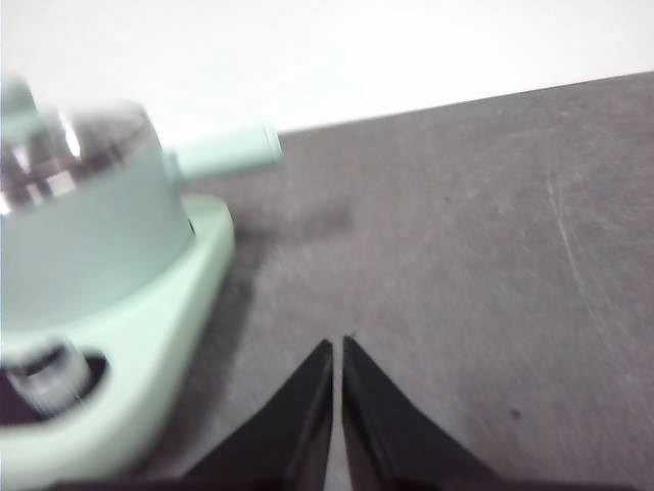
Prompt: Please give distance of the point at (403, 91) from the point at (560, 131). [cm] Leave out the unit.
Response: 24.0

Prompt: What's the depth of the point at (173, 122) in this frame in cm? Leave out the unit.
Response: 73.9

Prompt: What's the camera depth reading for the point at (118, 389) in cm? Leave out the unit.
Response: 24.1

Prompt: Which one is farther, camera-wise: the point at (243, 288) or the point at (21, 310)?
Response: point at (243, 288)

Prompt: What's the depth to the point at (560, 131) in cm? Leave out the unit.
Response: 55.4

